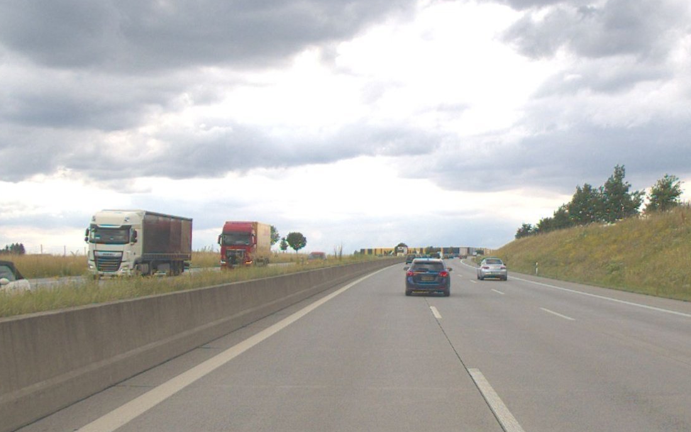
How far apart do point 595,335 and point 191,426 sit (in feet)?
42.1

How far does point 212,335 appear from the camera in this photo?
60.0 feet

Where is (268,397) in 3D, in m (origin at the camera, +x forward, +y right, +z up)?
(11.07, -0.82, -1.87)

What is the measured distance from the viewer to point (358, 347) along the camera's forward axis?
17.2 m

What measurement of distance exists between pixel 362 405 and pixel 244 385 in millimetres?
2091

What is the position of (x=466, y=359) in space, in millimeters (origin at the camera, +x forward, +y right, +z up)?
(15250, 1834, -2075)

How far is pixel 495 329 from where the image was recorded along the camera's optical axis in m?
21.6

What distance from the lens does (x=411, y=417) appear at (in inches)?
384

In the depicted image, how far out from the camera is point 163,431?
8.94 meters

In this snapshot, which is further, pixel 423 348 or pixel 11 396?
pixel 423 348

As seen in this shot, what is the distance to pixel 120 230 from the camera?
6209 centimetres

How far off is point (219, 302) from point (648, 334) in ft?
28.2

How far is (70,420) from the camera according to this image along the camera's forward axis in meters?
9.48

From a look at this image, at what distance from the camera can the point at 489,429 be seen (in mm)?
9018

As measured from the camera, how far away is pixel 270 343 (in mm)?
17874

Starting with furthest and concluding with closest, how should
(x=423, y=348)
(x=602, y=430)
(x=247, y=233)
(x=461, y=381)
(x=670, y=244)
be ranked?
(x=247, y=233)
(x=670, y=244)
(x=423, y=348)
(x=461, y=381)
(x=602, y=430)

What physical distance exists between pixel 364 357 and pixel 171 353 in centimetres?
284

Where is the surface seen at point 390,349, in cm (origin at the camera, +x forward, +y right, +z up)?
(1679, 75, -212)

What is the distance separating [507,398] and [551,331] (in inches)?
425

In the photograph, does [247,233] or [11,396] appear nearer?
[11,396]

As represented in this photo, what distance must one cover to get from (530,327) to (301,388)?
38.5 feet

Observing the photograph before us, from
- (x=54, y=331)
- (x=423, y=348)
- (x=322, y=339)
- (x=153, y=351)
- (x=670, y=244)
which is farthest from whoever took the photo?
(x=670, y=244)

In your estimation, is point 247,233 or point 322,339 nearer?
point 322,339
